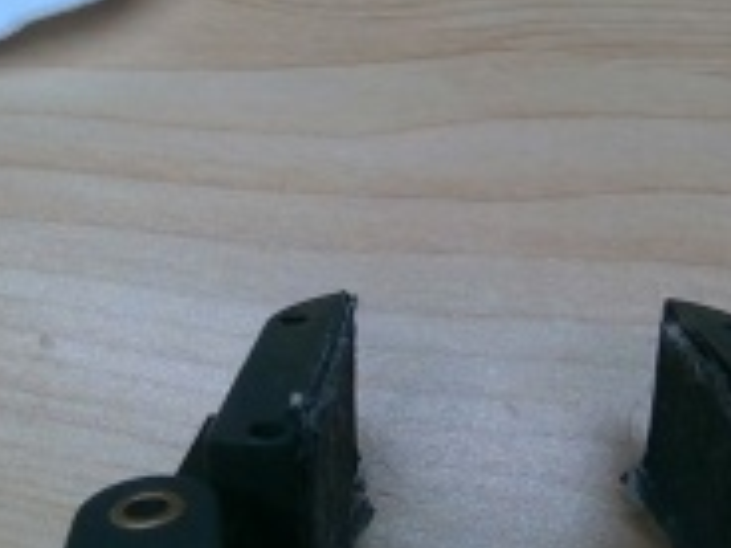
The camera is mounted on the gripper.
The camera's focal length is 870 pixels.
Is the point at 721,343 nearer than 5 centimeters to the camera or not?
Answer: nope
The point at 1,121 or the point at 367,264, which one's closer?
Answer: the point at 367,264
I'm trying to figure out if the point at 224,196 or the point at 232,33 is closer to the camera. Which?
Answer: the point at 224,196
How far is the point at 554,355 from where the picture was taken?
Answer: approx. 11 centimeters
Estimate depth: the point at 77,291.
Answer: approx. 12 centimeters
